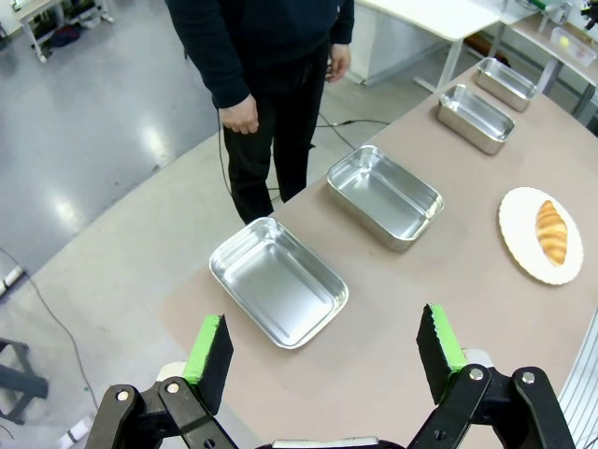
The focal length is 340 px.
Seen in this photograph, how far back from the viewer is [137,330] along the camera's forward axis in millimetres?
1337

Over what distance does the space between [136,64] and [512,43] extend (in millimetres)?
3675

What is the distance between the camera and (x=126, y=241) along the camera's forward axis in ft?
5.13

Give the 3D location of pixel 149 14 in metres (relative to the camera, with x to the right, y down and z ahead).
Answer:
(-1.673, -2.394, 2.984)

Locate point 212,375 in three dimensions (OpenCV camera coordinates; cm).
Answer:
(-3.0, 5.1, 10.9)

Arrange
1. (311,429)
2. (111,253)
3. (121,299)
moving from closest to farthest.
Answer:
1. (311,429)
2. (121,299)
3. (111,253)

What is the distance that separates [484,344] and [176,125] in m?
2.04

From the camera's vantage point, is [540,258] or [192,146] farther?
[192,146]

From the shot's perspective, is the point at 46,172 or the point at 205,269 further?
the point at 46,172

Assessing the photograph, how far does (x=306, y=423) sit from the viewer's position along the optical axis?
0.41m

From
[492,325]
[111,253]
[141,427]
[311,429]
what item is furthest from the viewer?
[111,253]

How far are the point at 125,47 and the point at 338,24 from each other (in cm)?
272.0

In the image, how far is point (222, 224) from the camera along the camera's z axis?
1.62 metres

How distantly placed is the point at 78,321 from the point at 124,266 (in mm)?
364

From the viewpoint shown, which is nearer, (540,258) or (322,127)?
(540,258)

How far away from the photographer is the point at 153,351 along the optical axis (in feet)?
4.24

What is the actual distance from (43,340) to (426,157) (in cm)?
178.1

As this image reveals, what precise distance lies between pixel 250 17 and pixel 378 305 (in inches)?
23.42

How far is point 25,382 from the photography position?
1.02m

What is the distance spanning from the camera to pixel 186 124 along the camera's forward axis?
6.505 ft

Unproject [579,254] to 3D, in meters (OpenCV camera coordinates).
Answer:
(0.579, 0.052, 0.527)

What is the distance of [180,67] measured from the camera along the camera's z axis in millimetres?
2320

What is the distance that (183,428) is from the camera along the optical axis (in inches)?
2.99
